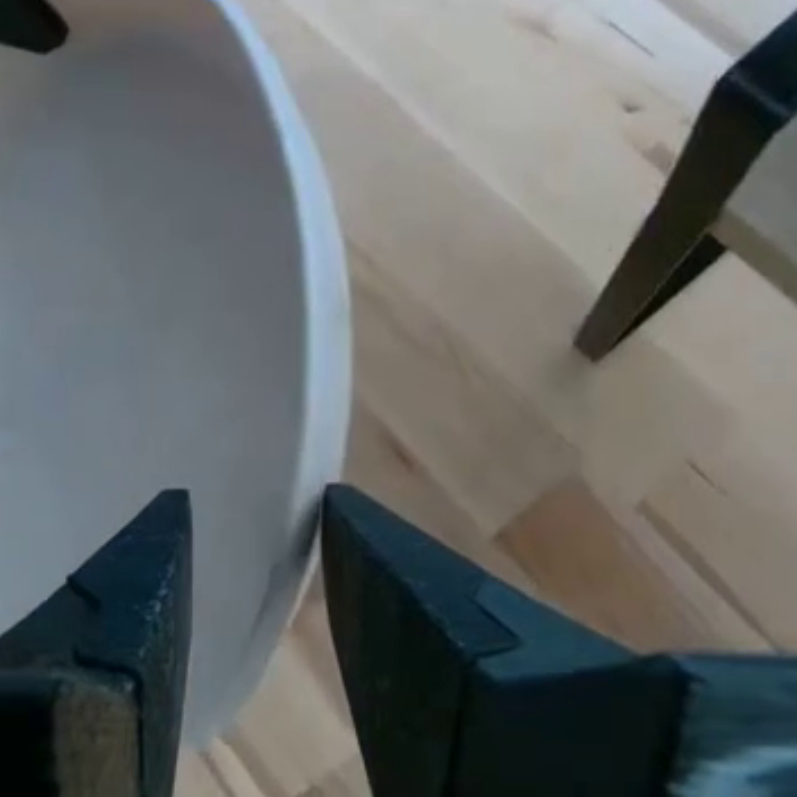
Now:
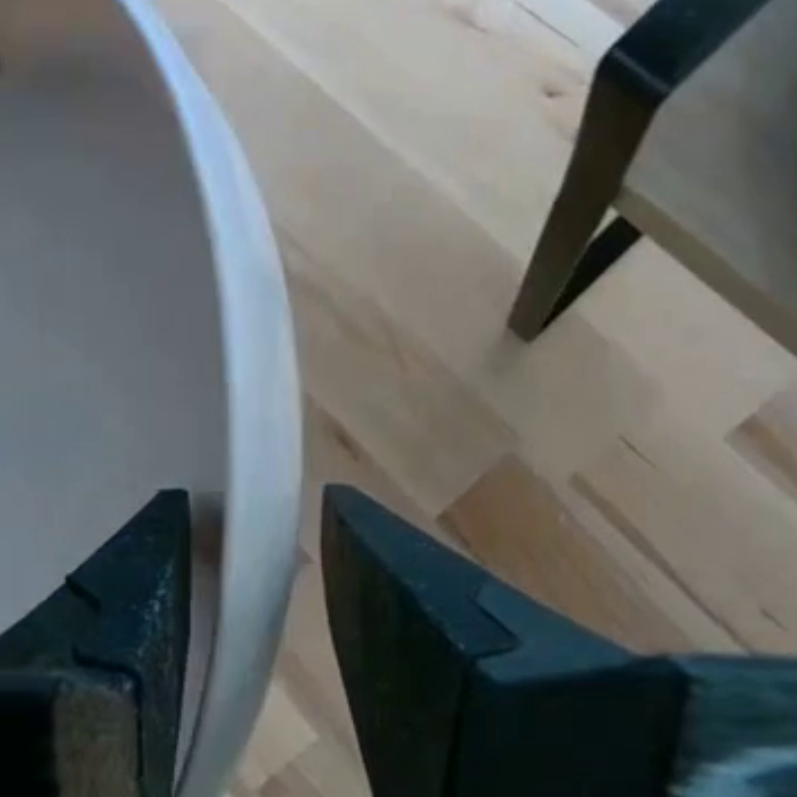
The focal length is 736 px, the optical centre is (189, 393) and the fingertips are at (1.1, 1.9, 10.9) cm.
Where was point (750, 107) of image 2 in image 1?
out of view
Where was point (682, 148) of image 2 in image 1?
out of view
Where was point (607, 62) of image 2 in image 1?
[723, 85]
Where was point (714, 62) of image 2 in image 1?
out of view
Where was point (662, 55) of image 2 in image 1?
[785, 80]
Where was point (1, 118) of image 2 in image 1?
[71, 92]
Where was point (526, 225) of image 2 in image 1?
[602, 242]
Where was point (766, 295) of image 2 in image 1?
out of view
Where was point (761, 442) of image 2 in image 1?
out of view
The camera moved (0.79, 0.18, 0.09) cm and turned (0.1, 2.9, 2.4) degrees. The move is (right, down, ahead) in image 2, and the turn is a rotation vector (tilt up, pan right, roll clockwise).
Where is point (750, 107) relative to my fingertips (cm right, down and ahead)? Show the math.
In image 1: out of view, so can't triangulate
Estimated depth ≈ 12.9 cm
Right of the camera ≈ 10.0 cm
Down from the camera ≈ -5.1 cm
Offset = (right, down, depth) - fingertips = (10.0, -5.1, 12.9) - (1.1, 1.9, 10.9) = (8.9, -7.0, 2.0) cm
Between the fingers? no
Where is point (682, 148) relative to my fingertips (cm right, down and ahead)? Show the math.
In image 1: out of view, so can't triangulate
Estimated depth ≈ 13.2 cm
Right of the camera ≈ 9.0 cm
Down from the camera ≈ -4.5 cm
Offset = (right, down, depth) - fingertips = (9.0, -4.5, 13.2) - (1.1, 1.9, 10.9) = (7.9, -6.4, 2.3) cm
Between the fingers? no
